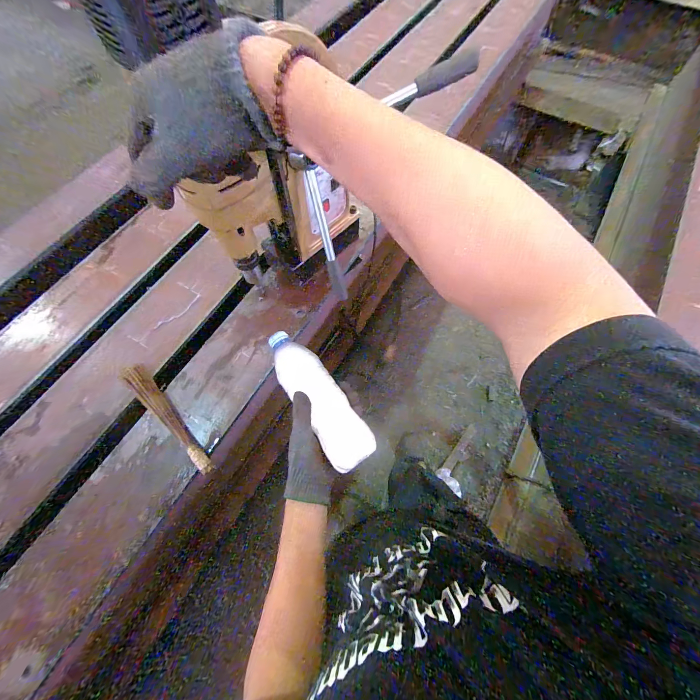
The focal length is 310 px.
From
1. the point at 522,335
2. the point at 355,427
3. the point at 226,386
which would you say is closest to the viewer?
the point at 522,335

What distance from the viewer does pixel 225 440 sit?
21.24 inches

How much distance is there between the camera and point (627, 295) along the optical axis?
18.8 cm

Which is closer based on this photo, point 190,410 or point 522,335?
point 522,335

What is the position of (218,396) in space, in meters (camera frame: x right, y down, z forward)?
(-0.240, 0.085, 0.565)

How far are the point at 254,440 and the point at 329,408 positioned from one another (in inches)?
7.28

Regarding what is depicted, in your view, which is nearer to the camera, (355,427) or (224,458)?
(355,427)

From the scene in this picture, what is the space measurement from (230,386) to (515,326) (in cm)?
49.6

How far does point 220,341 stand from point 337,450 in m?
0.33

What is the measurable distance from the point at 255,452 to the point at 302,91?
1.649 feet

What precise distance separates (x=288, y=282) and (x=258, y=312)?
0.09 m

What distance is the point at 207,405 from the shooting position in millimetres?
556

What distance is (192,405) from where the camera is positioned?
0.55 m

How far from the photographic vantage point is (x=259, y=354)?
23.92 inches

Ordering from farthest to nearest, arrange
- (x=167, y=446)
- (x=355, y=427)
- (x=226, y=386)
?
1. (x=226, y=386)
2. (x=167, y=446)
3. (x=355, y=427)

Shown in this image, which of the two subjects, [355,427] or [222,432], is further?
[222,432]

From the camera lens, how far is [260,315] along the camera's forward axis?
2.055 feet

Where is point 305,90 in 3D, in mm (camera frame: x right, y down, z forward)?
(-27, -158, 189)

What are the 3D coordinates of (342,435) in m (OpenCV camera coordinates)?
(-0.010, 0.120, 0.435)

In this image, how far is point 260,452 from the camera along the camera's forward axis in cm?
53.8

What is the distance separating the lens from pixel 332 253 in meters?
0.53

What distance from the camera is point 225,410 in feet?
1.84

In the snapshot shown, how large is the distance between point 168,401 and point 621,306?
61.2cm
